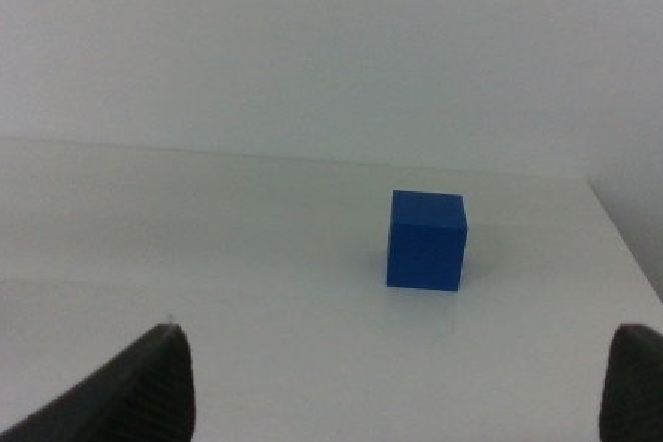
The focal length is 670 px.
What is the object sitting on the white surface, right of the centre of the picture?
A blue cube
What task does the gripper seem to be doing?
Approaching an object to pick it up
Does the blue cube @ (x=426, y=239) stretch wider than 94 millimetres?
No
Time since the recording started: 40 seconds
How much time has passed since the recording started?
40 seconds have passed since the recording started.
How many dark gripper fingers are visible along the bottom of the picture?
Two
